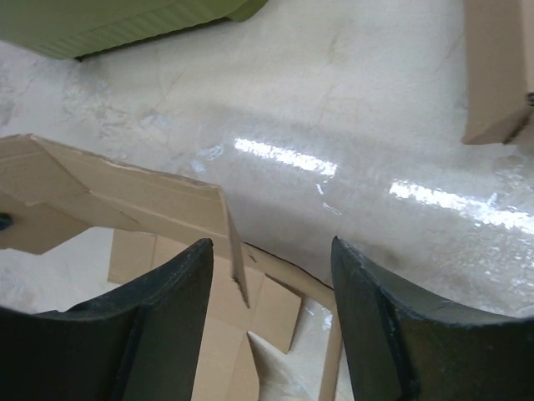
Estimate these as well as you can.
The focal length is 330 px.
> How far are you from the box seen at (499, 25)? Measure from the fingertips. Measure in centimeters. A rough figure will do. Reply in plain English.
Around 13cm to the box seen at (499, 25).
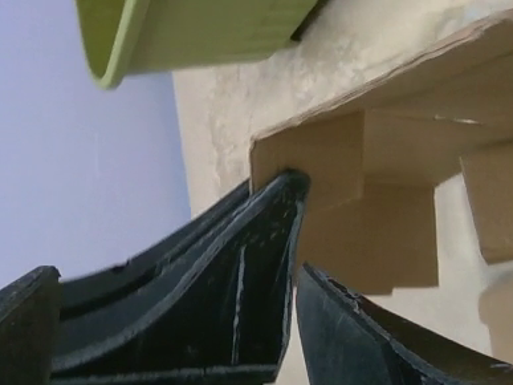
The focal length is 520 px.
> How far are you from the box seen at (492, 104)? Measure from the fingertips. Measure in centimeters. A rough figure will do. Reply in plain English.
Around 15cm to the box seen at (492, 104).
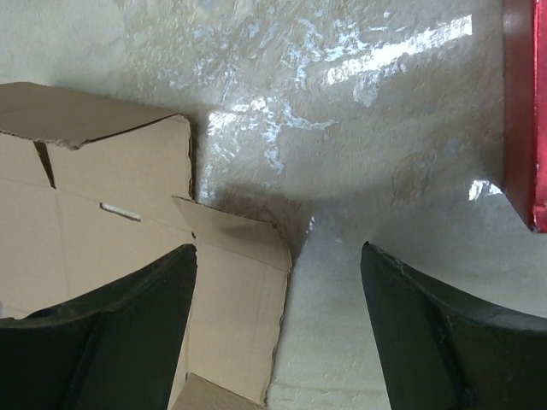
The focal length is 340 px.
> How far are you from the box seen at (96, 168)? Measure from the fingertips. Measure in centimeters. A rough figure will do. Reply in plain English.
Around 12cm to the box seen at (96, 168).
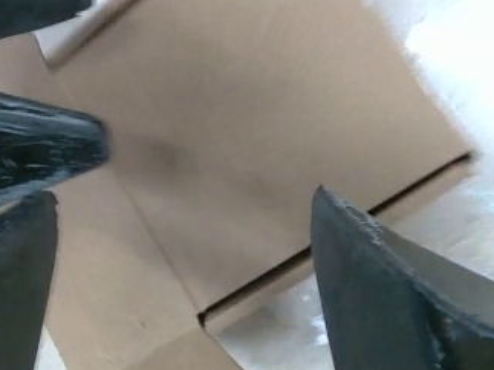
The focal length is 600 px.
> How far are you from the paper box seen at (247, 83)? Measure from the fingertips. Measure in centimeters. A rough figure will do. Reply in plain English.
Around 6cm to the paper box.
